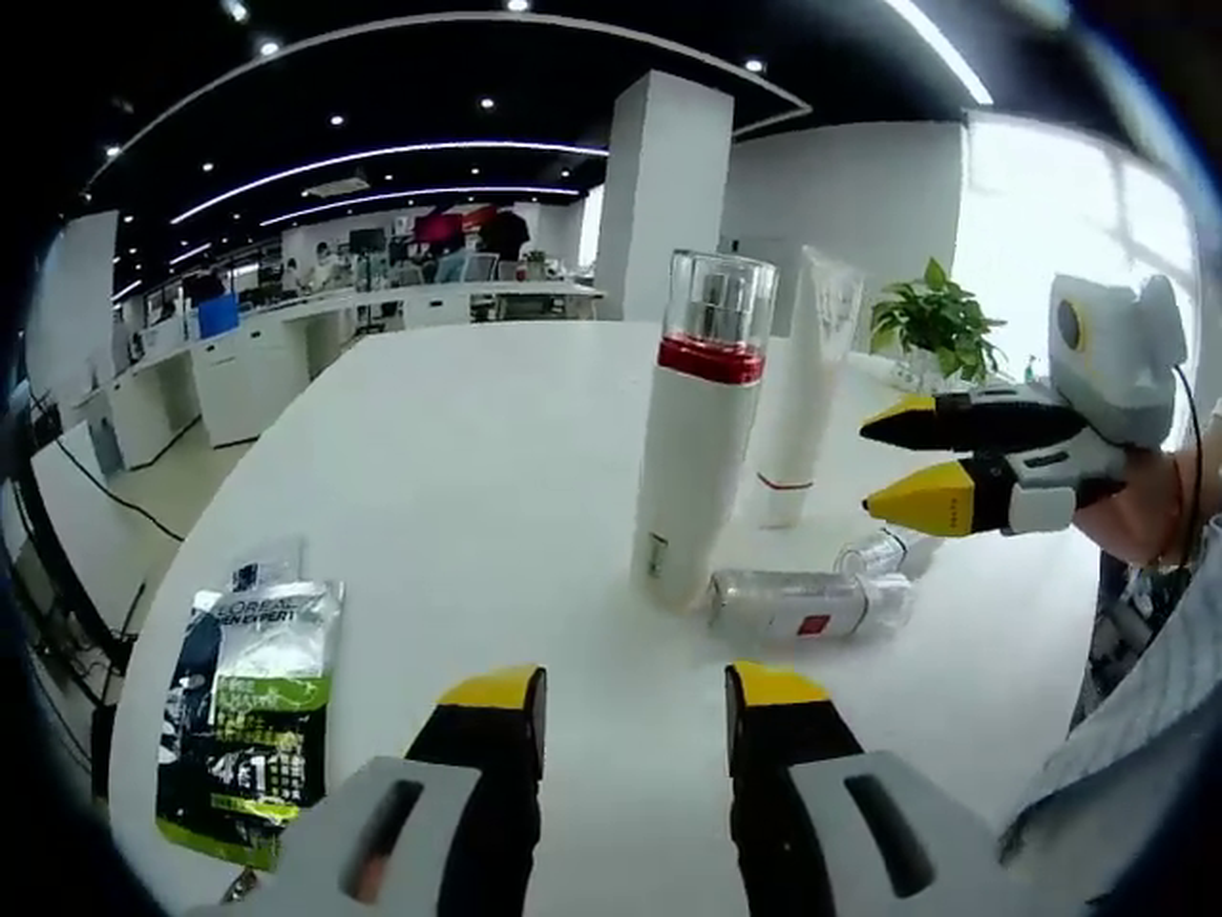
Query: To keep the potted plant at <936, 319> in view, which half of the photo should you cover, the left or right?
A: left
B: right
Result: A
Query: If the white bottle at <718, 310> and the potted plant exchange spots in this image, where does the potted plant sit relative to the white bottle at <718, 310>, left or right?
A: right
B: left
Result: B
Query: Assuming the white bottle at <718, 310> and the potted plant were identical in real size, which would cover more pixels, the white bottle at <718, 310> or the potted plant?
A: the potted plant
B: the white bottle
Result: B
